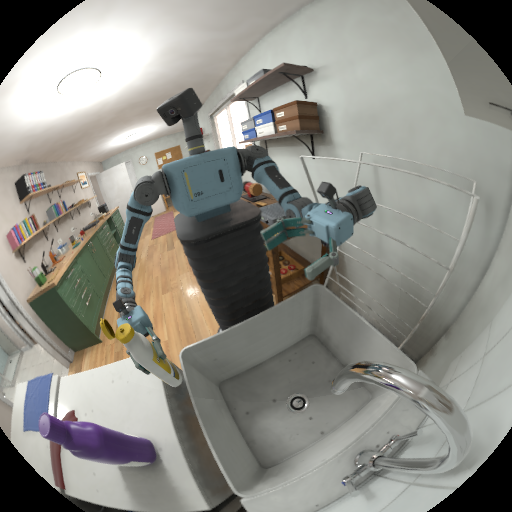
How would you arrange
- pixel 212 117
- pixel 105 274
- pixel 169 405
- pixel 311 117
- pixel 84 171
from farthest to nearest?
pixel 84 171 > pixel 212 117 > pixel 105 274 > pixel 311 117 > pixel 169 405

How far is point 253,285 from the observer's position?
0.759m

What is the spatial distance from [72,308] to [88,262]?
87.6 cm

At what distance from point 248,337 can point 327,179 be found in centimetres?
110.9

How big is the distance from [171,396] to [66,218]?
3603 mm

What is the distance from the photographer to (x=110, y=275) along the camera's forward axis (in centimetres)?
237.3

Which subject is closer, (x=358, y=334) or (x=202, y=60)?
(x=358, y=334)

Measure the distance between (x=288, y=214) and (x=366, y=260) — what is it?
84.8 cm

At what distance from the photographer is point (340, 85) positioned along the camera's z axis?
25.78 inches

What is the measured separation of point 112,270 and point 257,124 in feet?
10.502

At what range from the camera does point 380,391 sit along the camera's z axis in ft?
1.444

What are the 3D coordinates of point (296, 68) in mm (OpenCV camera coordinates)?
(245, -1133, 690)

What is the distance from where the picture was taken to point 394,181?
709mm

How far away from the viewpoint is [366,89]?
549 millimetres

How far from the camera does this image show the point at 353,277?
127.8 cm

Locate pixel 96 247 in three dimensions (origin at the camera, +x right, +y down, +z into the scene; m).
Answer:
(-2.506, -0.134, 2.157)

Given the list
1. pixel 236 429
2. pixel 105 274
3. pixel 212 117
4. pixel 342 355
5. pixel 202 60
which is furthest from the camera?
pixel 212 117

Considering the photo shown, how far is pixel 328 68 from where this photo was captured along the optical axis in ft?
2.066

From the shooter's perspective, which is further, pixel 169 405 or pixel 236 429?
pixel 236 429

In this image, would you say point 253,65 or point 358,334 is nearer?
point 358,334

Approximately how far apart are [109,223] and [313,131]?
165.68 inches

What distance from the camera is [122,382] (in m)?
0.405

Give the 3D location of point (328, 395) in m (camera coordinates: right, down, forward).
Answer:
(0.287, 0.552, 0.550)
